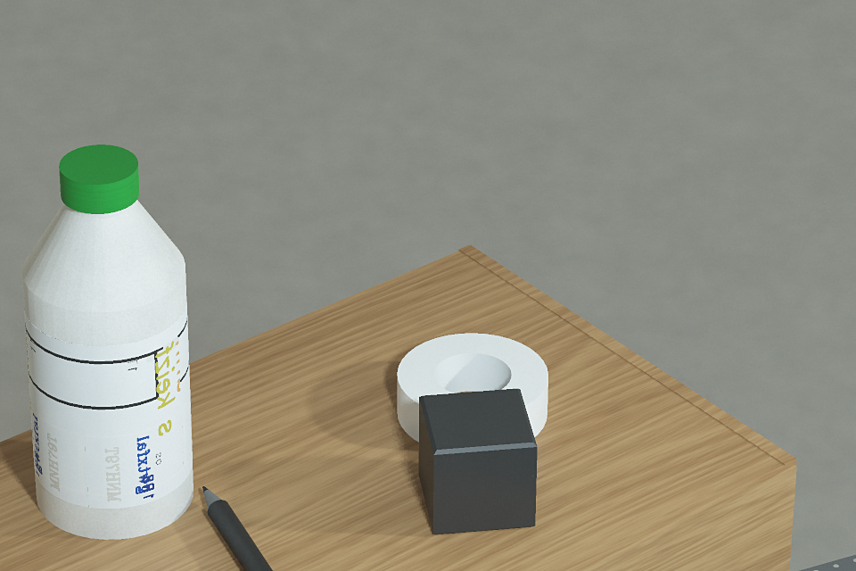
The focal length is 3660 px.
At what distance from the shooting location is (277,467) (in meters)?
1.49

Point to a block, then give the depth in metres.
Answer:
(477, 461), 1.430 metres

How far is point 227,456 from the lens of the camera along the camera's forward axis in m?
1.49

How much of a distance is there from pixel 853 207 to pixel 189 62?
80.8 cm

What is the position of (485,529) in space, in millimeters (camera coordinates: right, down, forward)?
(23, 96, 1448)

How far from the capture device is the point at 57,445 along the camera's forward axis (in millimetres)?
1427

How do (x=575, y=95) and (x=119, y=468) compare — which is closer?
(x=119, y=468)

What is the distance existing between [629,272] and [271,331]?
232.1 cm

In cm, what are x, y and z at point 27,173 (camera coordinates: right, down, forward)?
(-44.3, -12.4, 404.4)

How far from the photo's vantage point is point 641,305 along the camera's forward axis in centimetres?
382.1

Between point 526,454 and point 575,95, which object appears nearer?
point 526,454

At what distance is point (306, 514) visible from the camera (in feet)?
4.79

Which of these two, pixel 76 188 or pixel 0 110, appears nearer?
pixel 76 188

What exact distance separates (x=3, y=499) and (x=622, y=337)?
2332 millimetres

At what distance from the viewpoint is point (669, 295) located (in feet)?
12.59

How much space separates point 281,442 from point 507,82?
2.74 m

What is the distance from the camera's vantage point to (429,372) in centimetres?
151.1

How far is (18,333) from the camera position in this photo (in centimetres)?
377.0
